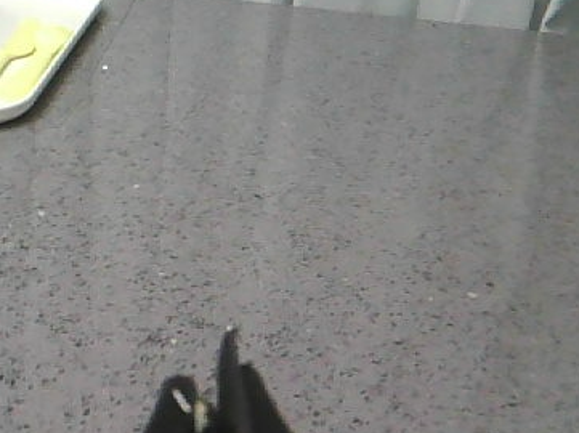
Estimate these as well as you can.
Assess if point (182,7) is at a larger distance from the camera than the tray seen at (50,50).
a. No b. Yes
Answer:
b. Yes
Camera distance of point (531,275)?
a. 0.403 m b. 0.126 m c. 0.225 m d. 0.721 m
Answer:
a. 0.403 m
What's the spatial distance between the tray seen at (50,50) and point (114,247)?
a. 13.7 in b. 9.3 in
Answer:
b. 9.3 in
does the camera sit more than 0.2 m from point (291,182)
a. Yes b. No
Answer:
a. Yes
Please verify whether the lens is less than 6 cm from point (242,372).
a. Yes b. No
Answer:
b. No
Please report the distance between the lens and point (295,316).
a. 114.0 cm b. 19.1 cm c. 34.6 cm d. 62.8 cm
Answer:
c. 34.6 cm
